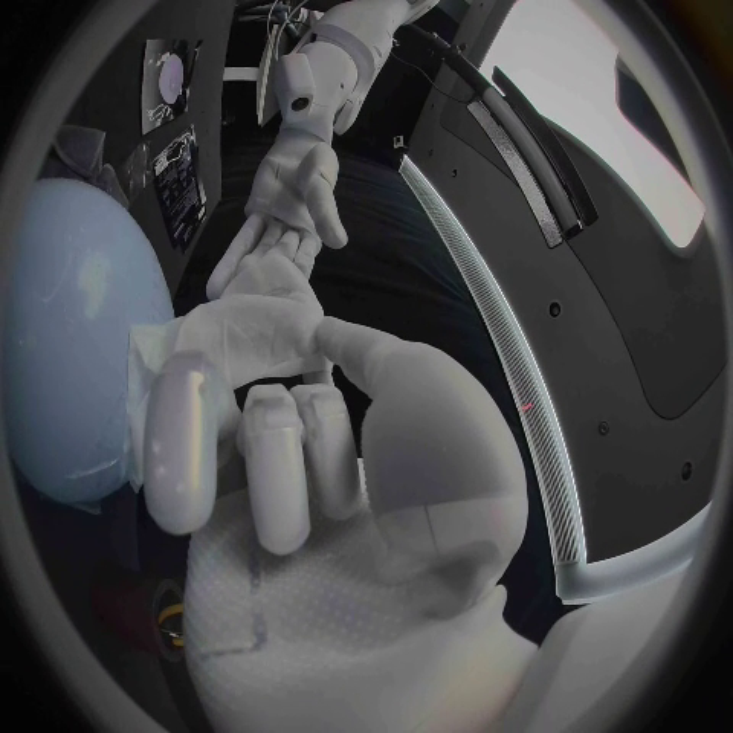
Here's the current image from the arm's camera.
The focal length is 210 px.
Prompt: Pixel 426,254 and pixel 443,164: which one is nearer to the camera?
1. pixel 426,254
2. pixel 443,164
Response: 1. pixel 426,254

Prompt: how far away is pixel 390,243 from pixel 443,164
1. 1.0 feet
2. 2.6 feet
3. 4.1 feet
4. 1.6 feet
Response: 3. 4.1 feet

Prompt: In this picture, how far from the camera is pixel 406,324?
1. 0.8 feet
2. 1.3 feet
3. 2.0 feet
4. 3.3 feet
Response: 4. 3.3 feet

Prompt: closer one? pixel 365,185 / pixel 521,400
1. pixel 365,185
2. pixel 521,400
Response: 2. pixel 521,400

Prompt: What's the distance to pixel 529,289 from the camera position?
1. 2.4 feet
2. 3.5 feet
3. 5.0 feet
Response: 2. 3.5 feet

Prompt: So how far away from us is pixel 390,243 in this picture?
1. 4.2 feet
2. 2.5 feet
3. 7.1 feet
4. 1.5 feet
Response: 1. 4.2 feet

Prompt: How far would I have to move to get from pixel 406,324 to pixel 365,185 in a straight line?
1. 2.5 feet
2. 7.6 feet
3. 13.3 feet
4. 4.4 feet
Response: 4. 4.4 feet

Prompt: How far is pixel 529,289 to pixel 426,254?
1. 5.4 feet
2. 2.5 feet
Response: 2. 2.5 feet

